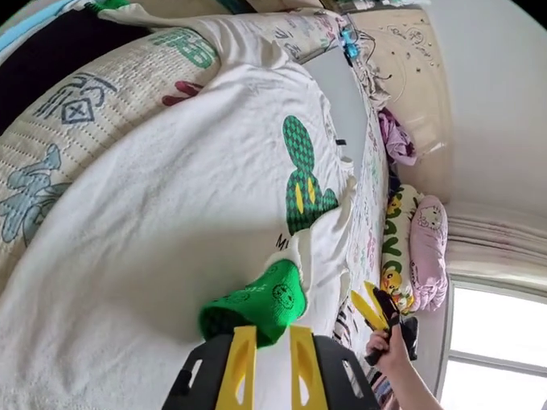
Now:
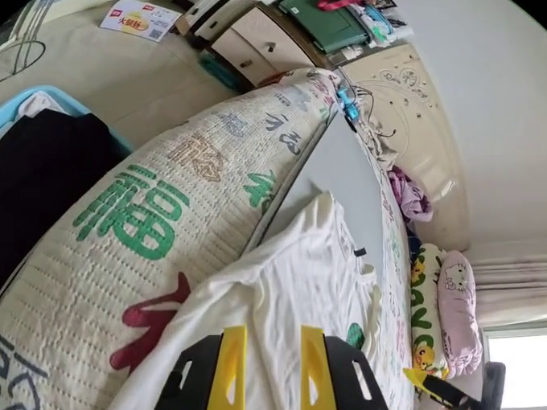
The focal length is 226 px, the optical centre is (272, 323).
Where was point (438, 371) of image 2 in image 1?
[403, 298]
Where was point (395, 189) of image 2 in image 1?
[383, 128]
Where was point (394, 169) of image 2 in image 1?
[385, 110]
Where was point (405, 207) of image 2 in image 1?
[389, 147]
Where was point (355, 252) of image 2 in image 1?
[337, 141]
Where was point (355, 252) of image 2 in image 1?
[336, 140]
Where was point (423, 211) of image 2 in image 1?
[407, 155]
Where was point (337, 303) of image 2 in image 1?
[318, 162]
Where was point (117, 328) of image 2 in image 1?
[170, 87]
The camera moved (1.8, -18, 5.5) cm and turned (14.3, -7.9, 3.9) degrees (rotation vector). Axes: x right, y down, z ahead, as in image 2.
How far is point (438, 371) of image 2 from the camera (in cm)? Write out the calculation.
In image 1: (403, 298)
Lens distortion: too large to triangulate
Estimated depth: about 101.7 cm
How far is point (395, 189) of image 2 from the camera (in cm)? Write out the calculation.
In image 1: (383, 128)
Lens distortion: too large to triangulate
Estimated depth: about 116.6 cm
